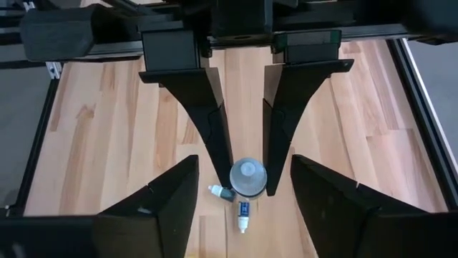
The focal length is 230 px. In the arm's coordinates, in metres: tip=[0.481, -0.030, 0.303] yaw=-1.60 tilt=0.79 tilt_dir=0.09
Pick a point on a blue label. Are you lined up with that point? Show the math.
Blue label: pixel (244, 205)
Spot straight below the gripper: (250, 167)
Error right in the picture ≈ -0.017 m
Error up in the picture ≈ 0.012 m (measured parallel to the ground, though from here the point appears below the landing spot)
Picture right, in the arm's axes = (cos(yaw), sin(yaw)) = (cos(-1.60), sin(-1.60)) = (-0.029, -1.000)
Picture up, in the arm's axes = (-sin(yaw), cos(yaw)) = (1.000, -0.029)
Move = error right · picture right + error up · picture up = -0.017 · (-0.029, -1.000) + 0.012 · (1.000, -0.029) = (0.012, 0.017) m
Goal = tip + move = (0.481, -0.030) + (0.012, 0.017) = (0.493, -0.013) m
Length of the move = √(0.012² + 0.017²) = 0.021 m
Lined up (within 0.02 m)? 0.021 ≥ 0.02, so no
